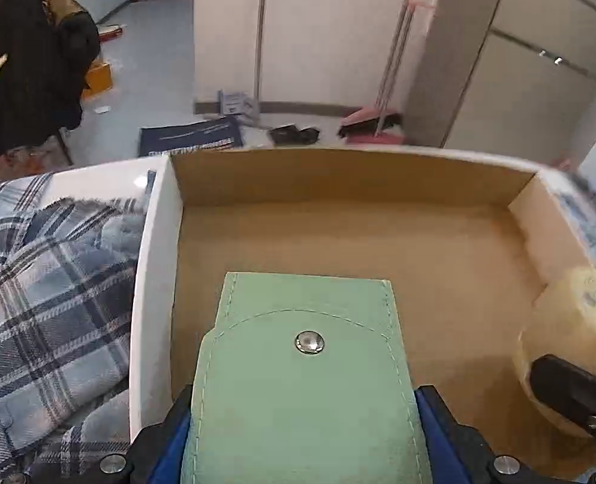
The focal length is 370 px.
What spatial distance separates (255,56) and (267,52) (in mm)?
51

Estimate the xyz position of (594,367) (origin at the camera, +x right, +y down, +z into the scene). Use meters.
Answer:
(0.107, 0.041, 0.095)

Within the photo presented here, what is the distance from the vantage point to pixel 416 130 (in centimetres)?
145.3

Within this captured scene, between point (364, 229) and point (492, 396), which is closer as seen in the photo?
point (492, 396)

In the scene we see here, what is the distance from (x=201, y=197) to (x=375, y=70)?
1.48 m

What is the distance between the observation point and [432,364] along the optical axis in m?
0.17

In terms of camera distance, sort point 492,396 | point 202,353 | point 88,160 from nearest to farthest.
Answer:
1. point 202,353
2. point 492,396
3. point 88,160

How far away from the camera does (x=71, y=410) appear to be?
0.429ft

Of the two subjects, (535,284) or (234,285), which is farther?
(535,284)

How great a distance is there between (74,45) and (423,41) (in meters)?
1.27

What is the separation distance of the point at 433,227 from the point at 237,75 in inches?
57.48

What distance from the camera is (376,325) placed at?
12.3 centimetres

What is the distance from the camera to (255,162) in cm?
18.9

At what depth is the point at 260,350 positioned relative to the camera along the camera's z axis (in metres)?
0.11

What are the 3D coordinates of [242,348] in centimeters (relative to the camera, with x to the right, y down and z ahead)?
(-1.8, 3.3, 11.2)

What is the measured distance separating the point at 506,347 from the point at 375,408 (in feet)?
0.39

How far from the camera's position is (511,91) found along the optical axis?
100.7 cm

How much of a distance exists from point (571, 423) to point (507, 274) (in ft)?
0.38

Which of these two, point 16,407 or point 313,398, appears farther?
point 16,407

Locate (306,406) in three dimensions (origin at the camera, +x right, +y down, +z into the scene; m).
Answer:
(0.002, 0.046, 0.097)

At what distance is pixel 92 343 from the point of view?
0.501 feet

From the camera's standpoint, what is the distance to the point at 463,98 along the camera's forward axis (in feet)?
3.49

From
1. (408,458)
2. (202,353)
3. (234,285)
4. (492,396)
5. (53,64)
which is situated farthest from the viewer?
(53,64)
